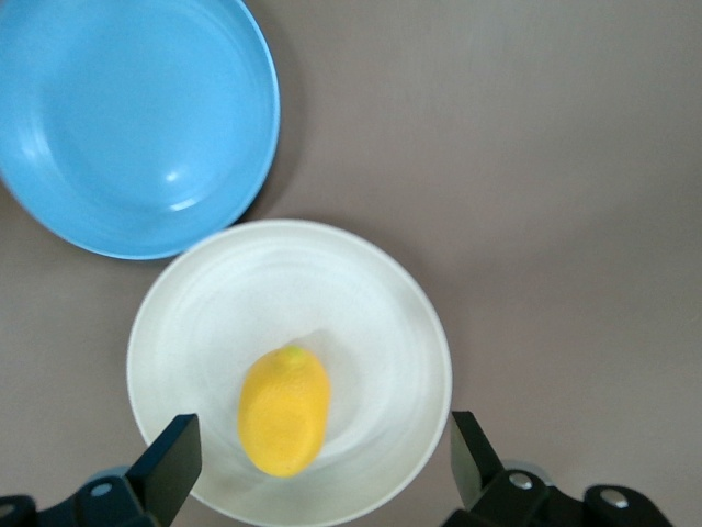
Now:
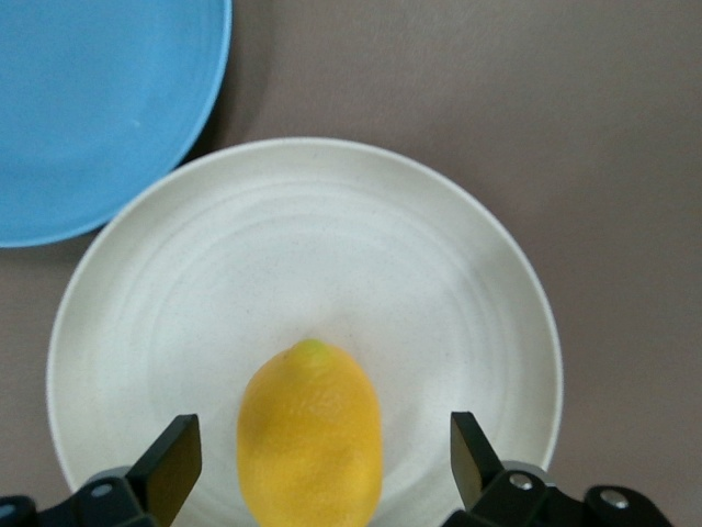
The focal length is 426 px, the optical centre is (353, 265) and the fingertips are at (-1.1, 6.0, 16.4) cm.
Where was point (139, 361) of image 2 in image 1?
[184, 338]
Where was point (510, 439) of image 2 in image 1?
[417, 430]
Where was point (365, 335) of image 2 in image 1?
[332, 346]
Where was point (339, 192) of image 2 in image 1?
[328, 254]
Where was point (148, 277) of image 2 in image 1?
[198, 286]
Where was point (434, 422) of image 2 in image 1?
[369, 410]
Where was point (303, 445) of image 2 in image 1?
[277, 408]
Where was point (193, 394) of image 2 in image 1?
[214, 365]
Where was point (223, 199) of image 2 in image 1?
[253, 246]
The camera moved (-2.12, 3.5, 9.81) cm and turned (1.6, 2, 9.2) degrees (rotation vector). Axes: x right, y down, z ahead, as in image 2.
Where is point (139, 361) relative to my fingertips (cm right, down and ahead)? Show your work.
Same point in image 1: (184, 338)
Lens distortion: small
Without the rotation = (184, 338) rotated by (-1.6, -2, -9.2) degrees = (181, 379)
Shift in x = 181 − 139 = 42 px
Pixels from centre = 181 − 353 = -172 px
Depth = (focal length × move right − pixels from centre × move ahead) ÷ shift = (426 × (-2.12) − (-172) × 9.81) ÷ 42 = (-903.12 − (-1687.32)) ÷ 42 = 784.2 ÷ 42 = 18.7 cm
Right of the camera = (x − centre x) × depth ÷ focal length = (139 − 353) × 18.7 ÷ 426 = -9.4 cm
Down from the camera = (y − centre y) × depth ÷ focal length = (361 − 265) × 18.7 ÷ 426 = 4.2 cm
From the fingertips = (right, down, depth) − fingertips = (-9.4, 4.2, 18.7) − (-1.1, 6.0, 16.4) = (-8.3, -1.8, 2.3) cm
Is that point where the fingertips would close? no
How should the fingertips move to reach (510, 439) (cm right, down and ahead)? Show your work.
Same point in image 1: (417, 430)
Lens distortion: small
Without the rotation = (417, 430) rotated by (-1.6, -2, -9.2) degrees = (429, 432)
Shift in x = 429 − 510 = -81 px
Pixels from centre = 429 − 353 = 76 px
Depth = (focal length × move right − pixels from centre × move ahead) ÷ shift = (426 × (-2.12) − 76 × 9.81) ÷ (-81) = (-903.12 − 745.56) ÷ (-81) = -1648.68 ÷ (-81) = 20.4 cm
Right of the camera = (x − centre x) × depth ÷ focal length = (510 − 353) × 20.4 ÷ 426 = 7.5 cm
Down from the camera = (y − centre y) × depth ÷ focal length = (439 − 265) × 20.4 ÷ 426 = 8.3 cm
From the fingertips = (right, down, depth) − fingertips = (7.5, 8.3, 20.4) − (-1.1, 6.0, 16.4) = (8.6, 2.3, 4.0) cm
Is that point where the fingertips would close? no
